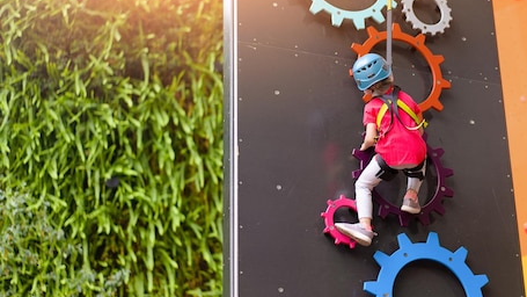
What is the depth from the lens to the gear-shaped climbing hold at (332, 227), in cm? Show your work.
Edge pixels: (341, 195), (342, 244)
True size across the line of sight ~ 18.5 cm
Size in the image = sqrt((342 - 341)**2 + (244 - 195)**2) = 49 px
Focal length ~ 970 px
Depth = focal length * true size / size in the image = 970 * 18.5 / 49 = 366.2 cm
